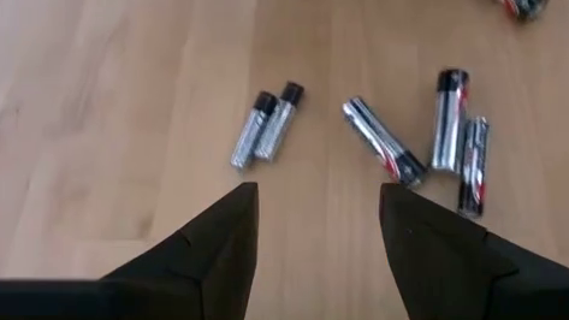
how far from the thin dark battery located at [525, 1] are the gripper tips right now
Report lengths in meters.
0.149 metres

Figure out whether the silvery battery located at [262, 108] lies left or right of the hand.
left

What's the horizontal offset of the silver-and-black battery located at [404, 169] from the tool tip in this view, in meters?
right 0.039 metres

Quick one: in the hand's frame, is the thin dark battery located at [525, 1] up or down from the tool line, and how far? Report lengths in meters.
up 0.051 metres

